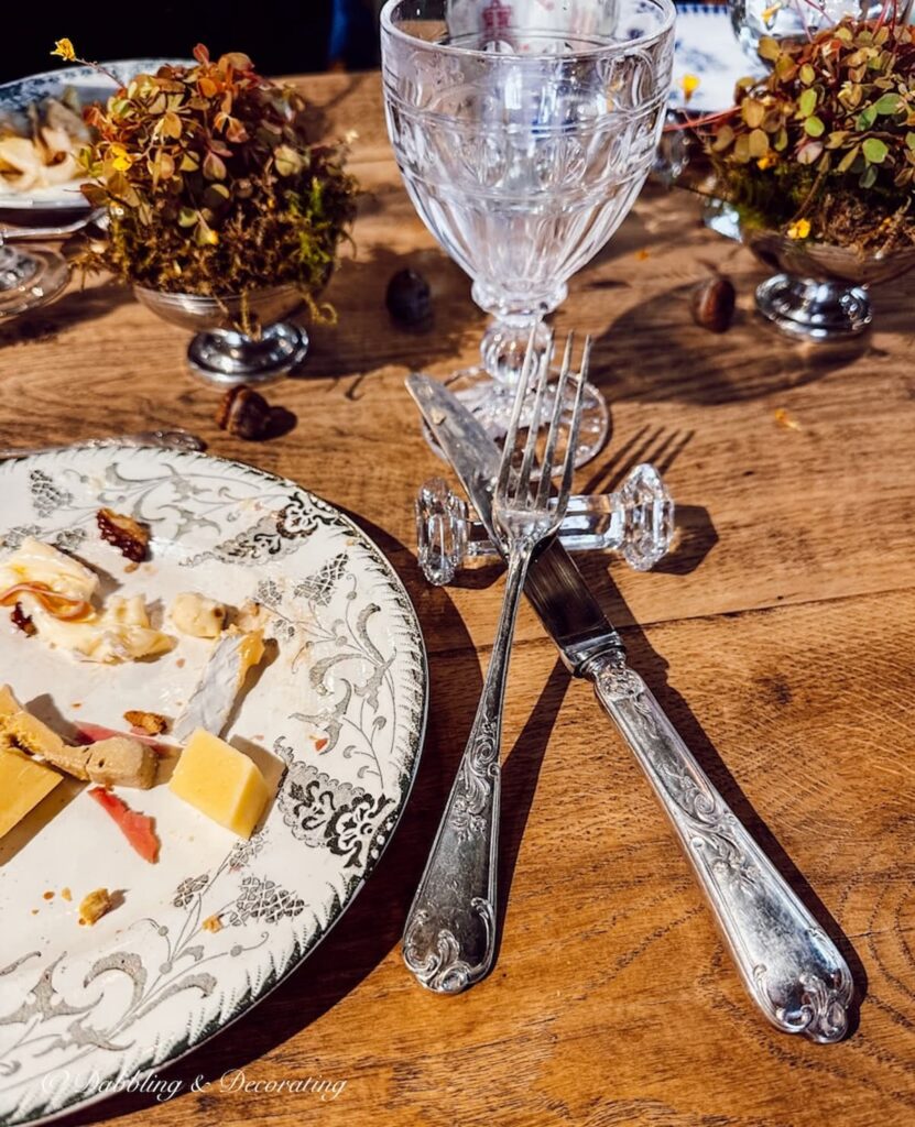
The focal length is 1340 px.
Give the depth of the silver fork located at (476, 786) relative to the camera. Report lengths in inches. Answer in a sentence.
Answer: The estimated depth of the silver fork located at (476, 786) from the camera is 14.9 in.
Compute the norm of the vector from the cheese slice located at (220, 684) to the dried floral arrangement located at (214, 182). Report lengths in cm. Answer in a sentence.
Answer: The distance from the cheese slice located at (220, 684) to the dried floral arrangement located at (214, 182) is 18.5 cm.
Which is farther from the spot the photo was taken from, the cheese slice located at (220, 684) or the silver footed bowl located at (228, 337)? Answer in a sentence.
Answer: Given the cheese slice located at (220, 684) and the silver footed bowl located at (228, 337), the farther one from the lens is the silver footed bowl.
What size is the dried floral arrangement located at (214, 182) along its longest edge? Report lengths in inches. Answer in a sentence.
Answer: Lengthwise, the dried floral arrangement located at (214, 182) comes in at around 4.8 in.
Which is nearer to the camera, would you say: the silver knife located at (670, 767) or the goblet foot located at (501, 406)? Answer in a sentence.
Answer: Comparing how far the silver knife located at (670, 767) and the goblet foot located at (501, 406) are from the camera, the nearer is the silver knife.
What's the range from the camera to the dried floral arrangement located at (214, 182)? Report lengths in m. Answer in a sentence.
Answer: The camera is separated from the dried floral arrangement located at (214, 182) by 0.475 m.
